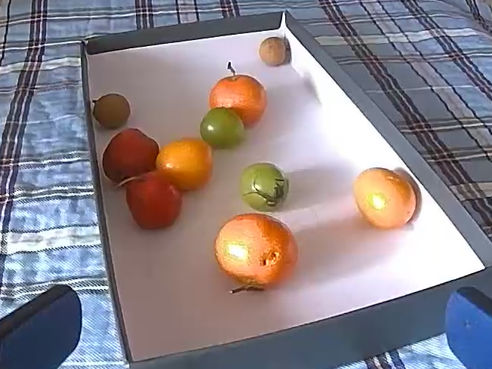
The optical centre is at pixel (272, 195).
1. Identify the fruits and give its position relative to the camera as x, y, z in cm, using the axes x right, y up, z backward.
(-0.4, -4.0, -25.6)
